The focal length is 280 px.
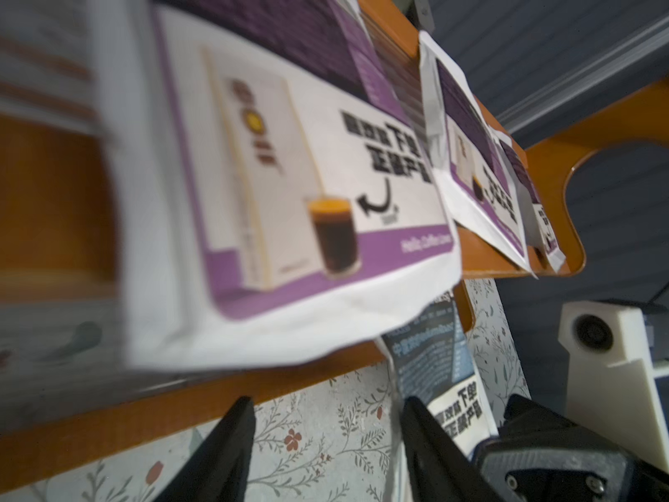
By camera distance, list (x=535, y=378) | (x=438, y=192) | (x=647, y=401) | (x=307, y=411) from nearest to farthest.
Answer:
(x=438, y=192) → (x=647, y=401) → (x=307, y=411) → (x=535, y=378)

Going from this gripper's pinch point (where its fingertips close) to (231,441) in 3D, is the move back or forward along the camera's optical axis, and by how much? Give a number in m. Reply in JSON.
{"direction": "back", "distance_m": 0.022}

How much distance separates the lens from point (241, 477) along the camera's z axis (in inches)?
3.26

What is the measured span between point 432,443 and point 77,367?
172mm

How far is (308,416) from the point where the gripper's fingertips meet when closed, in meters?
0.148

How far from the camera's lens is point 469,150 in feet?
0.486

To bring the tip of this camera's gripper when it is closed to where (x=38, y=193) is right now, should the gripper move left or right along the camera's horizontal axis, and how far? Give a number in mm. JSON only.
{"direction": "left", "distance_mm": 31}

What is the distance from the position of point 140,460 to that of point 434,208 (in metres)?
0.188

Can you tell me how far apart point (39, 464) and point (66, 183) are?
144 millimetres

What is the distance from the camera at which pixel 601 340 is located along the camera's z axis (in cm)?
16.4

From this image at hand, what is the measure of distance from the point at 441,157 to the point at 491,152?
8.1cm

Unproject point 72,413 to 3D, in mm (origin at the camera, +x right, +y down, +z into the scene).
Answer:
(-129, 75, 135)

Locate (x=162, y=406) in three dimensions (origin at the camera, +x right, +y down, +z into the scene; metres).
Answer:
(-0.088, 0.075, 0.141)

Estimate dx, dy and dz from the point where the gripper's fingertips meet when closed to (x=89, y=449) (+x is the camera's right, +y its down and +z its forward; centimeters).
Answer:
(-10.4, 3.0, 2.3)

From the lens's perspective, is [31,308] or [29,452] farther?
[31,308]

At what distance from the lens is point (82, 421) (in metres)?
0.120

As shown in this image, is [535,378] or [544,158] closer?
[544,158]

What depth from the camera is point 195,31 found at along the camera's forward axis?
0.041m

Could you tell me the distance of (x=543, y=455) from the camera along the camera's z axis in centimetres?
14.0

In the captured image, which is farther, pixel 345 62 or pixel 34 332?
pixel 34 332

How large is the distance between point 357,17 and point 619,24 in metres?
0.702

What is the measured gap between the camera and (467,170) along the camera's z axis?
5.34 inches

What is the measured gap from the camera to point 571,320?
0.584 ft

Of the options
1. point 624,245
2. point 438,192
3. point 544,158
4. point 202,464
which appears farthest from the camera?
point 624,245

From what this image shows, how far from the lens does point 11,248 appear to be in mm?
28

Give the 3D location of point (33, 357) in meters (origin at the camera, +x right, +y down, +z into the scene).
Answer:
(-0.146, 0.048, 0.131)

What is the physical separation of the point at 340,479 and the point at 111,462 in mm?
163
